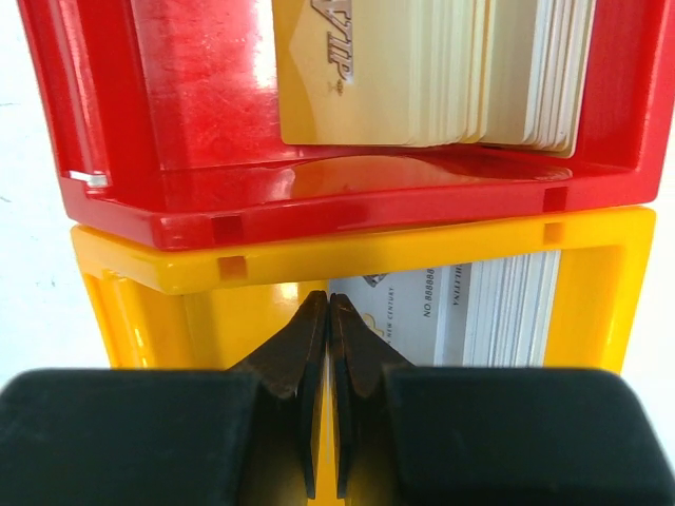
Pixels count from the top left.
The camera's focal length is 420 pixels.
Input: Need the farther of the spot at [488, 61] and the spot at [252, 128] from the camera.
Output: The spot at [252, 128]
Input: When you look at this picture and think about how far things are from the camera, which would you say is nearer, the spot at [448, 333] or the spot at [673, 248]?
Output: The spot at [448, 333]
Input: For this image, determine the depth of the spot at [192, 298].
Output: 18.2 centimetres
